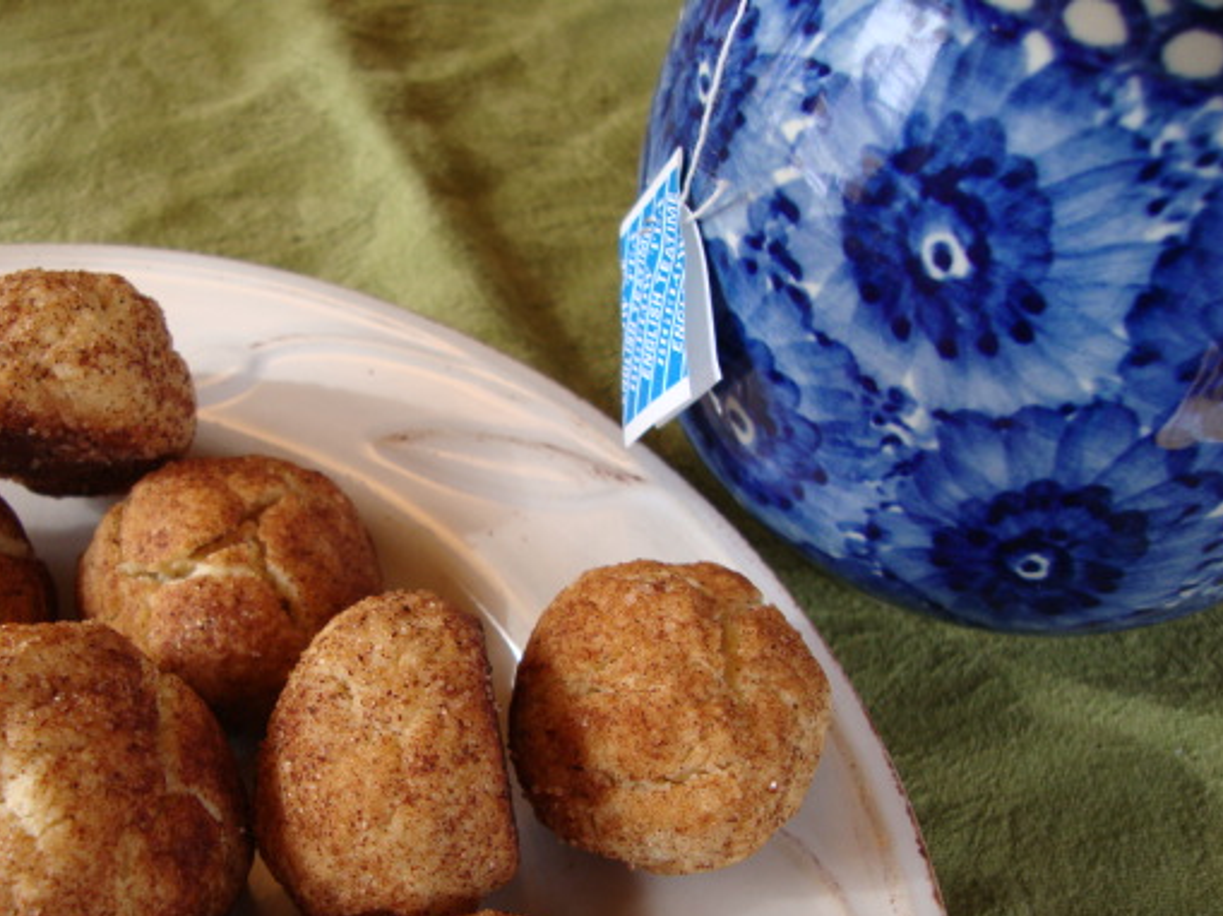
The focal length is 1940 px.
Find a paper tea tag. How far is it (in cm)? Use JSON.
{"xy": [664, 306], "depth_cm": 23.9}
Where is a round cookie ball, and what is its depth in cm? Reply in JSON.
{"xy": [70, 811], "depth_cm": 20.6}
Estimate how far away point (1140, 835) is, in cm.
26.6
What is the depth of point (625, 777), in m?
0.221
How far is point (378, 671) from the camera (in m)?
0.218
